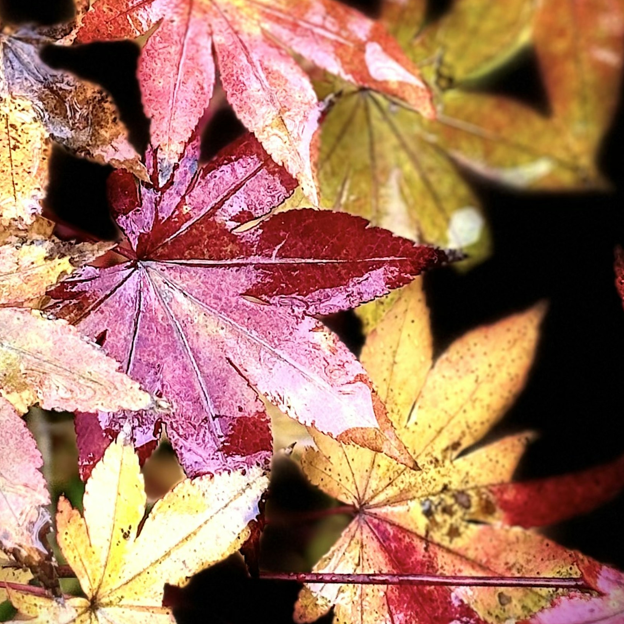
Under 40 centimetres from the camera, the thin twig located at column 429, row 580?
yes
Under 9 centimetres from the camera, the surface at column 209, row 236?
no
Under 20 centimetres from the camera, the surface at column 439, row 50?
no
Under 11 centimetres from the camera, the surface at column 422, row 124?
no
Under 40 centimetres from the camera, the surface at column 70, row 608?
yes
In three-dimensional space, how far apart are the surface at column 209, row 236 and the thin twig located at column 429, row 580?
0.062 metres
